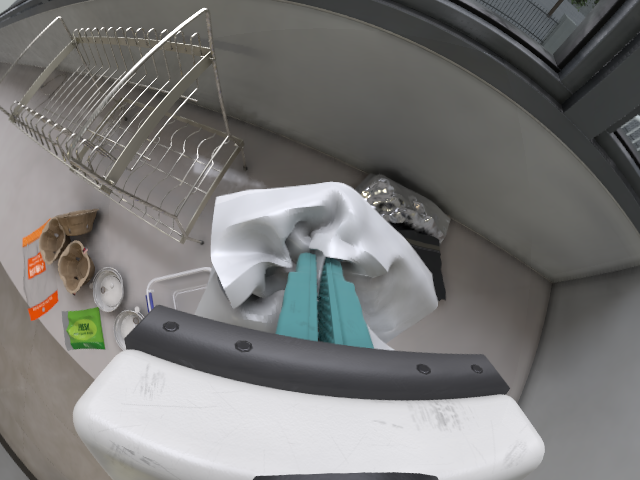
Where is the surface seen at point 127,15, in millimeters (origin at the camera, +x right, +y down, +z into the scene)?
(-405, -472, 318)

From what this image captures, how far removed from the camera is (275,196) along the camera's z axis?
0.179 metres

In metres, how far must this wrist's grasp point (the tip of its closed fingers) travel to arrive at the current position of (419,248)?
0.383

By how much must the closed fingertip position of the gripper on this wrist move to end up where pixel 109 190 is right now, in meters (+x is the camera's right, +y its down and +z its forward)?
(-0.224, -0.075, 0.040)

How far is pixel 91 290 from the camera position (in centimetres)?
46.1

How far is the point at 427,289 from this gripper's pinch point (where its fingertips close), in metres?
0.115

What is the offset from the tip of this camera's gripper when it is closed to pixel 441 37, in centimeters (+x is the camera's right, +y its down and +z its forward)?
(14.1, -25.2, 3.9)

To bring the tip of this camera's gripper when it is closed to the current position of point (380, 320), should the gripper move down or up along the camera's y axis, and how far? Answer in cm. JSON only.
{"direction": "down", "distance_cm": 5.0}

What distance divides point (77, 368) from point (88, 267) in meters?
1.424

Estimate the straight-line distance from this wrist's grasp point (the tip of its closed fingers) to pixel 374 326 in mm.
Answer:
89

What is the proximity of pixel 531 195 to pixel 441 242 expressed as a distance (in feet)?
0.763

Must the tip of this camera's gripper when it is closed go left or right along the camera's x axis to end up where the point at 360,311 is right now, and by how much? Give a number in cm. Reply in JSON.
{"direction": "right", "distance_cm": 2.0}

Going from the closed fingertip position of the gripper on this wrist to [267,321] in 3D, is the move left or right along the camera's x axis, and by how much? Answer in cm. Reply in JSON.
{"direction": "left", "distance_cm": 3.2}

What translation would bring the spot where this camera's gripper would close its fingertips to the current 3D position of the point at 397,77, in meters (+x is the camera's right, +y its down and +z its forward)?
(0.109, -0.246, 0.130)

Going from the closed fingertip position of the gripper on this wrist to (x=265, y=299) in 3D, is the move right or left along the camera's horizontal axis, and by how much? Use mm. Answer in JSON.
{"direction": "left", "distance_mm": 35}

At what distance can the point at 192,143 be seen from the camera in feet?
1.851

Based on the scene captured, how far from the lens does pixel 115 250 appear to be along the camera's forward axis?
48.9 centimetres

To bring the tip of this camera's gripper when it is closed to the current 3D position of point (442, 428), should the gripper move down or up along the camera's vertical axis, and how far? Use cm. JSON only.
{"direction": "down", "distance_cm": 2.0}

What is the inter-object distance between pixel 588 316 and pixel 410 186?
558mm

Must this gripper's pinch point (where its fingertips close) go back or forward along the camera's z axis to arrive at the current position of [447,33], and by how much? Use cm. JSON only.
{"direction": "forward", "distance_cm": 3.1}
